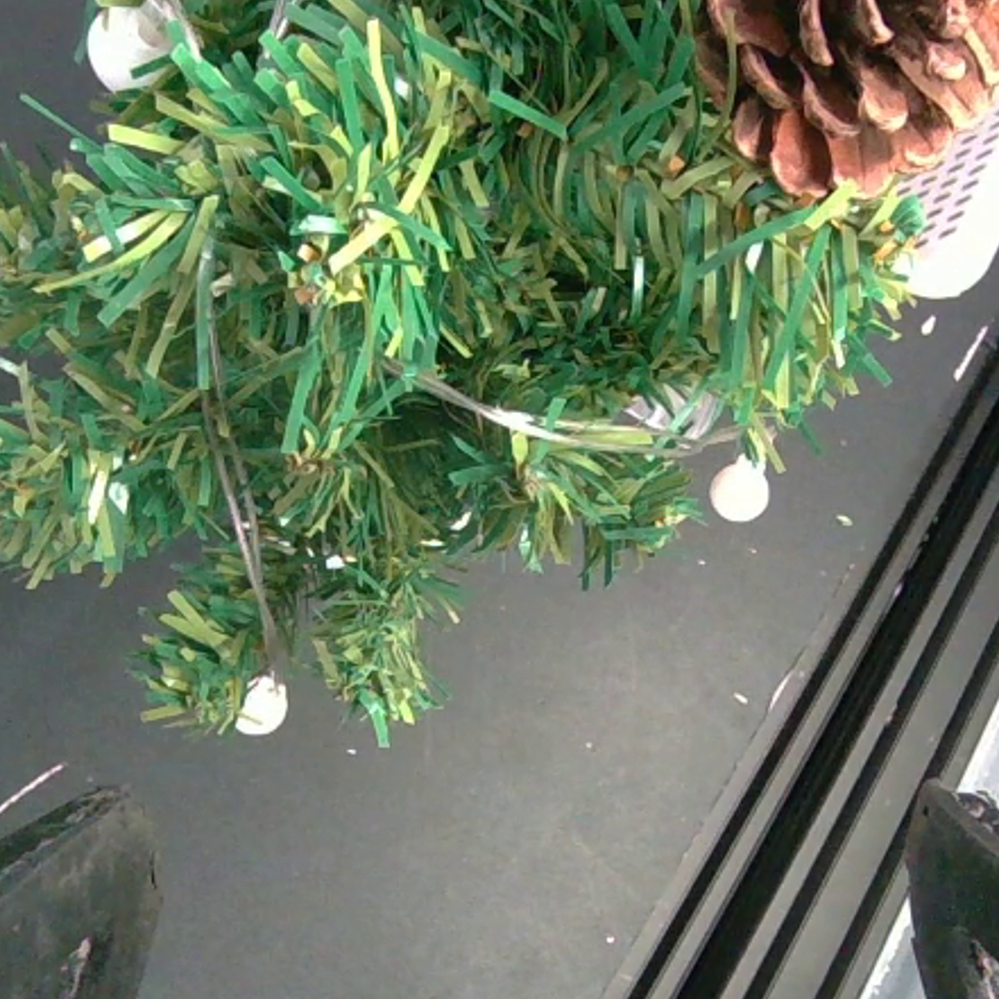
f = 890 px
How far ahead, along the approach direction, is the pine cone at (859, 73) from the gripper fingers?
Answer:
2 inches
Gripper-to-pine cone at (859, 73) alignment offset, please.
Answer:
1 inch right / 3 inches up
